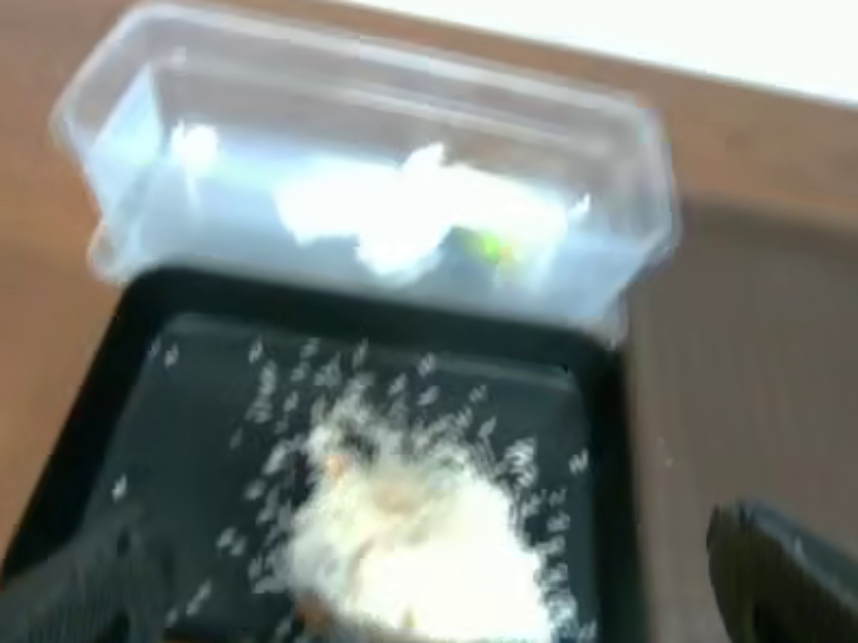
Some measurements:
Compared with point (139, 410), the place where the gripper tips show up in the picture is lower.
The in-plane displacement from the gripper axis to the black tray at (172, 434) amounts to 135 mm left and 153 mm down.
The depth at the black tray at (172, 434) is 362 mm.
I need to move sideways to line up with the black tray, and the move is 135 mm left.
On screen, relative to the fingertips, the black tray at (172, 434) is higher.
